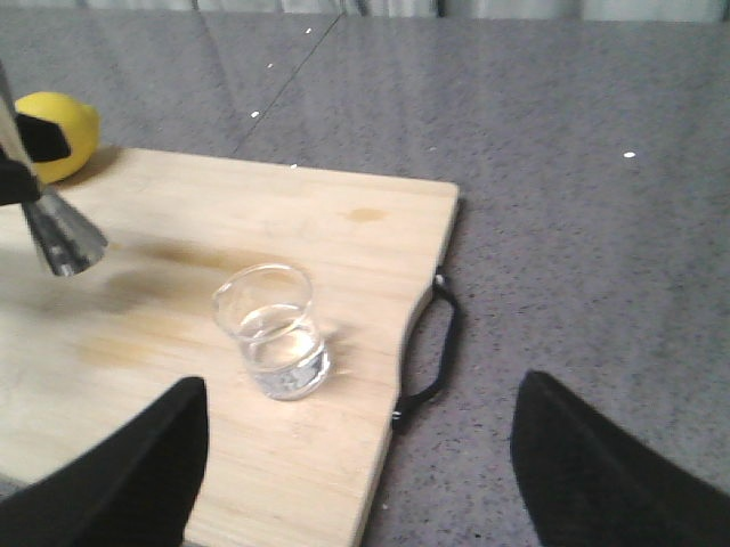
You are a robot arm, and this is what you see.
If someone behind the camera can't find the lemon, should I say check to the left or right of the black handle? left
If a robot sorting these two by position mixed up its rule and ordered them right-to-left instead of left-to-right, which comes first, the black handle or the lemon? the black handle
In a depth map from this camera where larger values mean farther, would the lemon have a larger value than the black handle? yes
